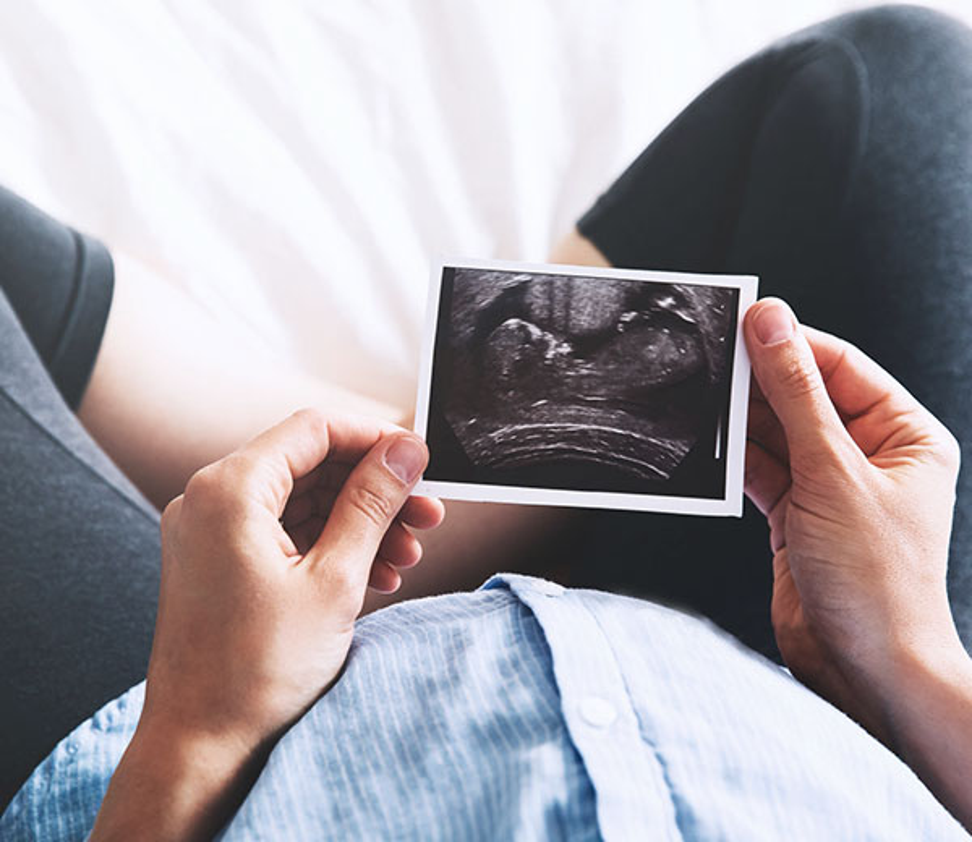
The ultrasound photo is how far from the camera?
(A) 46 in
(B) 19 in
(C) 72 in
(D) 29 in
(B)
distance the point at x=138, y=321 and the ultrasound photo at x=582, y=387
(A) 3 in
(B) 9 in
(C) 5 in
(B)
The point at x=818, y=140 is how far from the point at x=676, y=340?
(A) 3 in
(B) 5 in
(B)
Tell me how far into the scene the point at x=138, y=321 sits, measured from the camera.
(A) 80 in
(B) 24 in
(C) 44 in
(B)
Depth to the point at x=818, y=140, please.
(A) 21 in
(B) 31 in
(A)
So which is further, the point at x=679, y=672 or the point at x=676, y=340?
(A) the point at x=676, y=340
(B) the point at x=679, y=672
(A)
